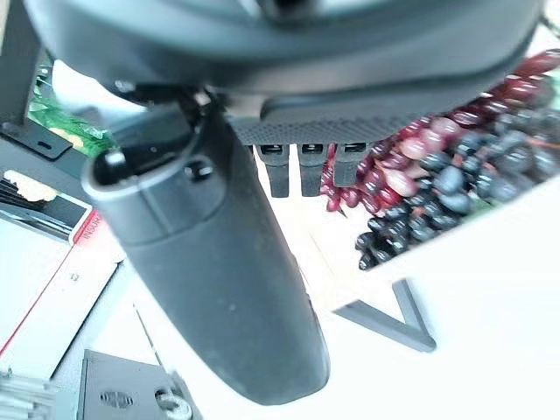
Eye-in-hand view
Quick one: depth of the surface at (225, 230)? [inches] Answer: About 2.4 in from the camera.
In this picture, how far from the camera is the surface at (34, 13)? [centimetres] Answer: The depth is 4.0 cm.
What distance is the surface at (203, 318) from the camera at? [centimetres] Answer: The camera is 6.8 cm from the surface at (203, 318).
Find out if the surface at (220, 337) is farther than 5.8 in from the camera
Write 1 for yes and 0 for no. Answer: 0
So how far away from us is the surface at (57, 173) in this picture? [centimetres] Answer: Roughly 21.5 cm from the viewpoint.
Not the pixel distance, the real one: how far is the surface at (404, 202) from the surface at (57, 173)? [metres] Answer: About 0.306 m, straight-line.
